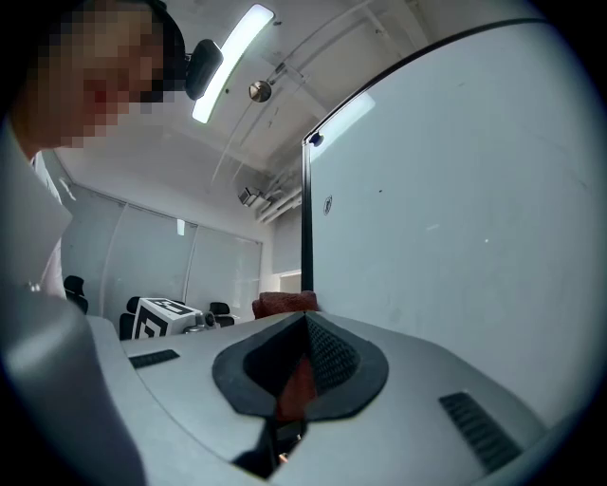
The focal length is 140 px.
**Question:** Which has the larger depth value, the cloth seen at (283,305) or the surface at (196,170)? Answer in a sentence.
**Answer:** It would be the surface at (196,170).

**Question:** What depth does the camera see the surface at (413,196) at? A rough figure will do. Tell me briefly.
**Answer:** Roughly 10 centimetres.

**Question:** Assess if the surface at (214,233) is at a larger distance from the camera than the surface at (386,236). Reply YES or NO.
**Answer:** YES

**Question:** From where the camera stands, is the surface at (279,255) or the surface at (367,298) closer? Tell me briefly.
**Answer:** Closer: the surface at (367,298)

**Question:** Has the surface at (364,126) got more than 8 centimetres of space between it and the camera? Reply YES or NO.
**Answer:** YES

